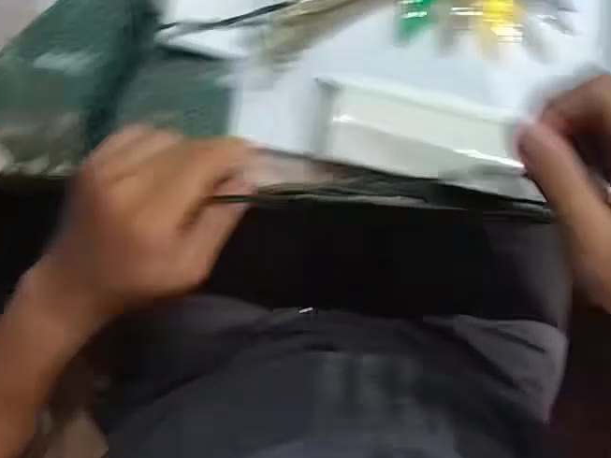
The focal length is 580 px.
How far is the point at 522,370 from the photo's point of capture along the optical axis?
488 millimetres

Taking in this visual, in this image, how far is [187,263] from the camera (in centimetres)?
31.8

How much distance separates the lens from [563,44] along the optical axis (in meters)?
0.335

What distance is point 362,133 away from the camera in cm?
33.0

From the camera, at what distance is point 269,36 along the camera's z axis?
13.69 inches

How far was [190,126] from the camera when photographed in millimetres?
353

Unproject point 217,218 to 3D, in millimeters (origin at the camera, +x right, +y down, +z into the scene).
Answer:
(-49, -6, 322)

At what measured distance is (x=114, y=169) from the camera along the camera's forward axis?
29.7cm

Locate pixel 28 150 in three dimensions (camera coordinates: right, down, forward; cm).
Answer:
(-19.0, -5.3, 36.2)

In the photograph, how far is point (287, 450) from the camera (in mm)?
312

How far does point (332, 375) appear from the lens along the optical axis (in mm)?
390
